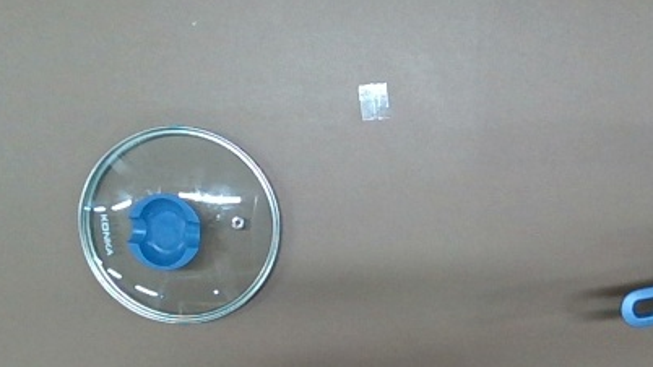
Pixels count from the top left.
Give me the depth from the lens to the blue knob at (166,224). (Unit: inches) 19.9 in
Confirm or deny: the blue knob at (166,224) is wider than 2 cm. Yes
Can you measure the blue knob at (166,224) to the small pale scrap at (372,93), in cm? 20.4 cm
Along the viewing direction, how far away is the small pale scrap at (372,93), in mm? 545 mm
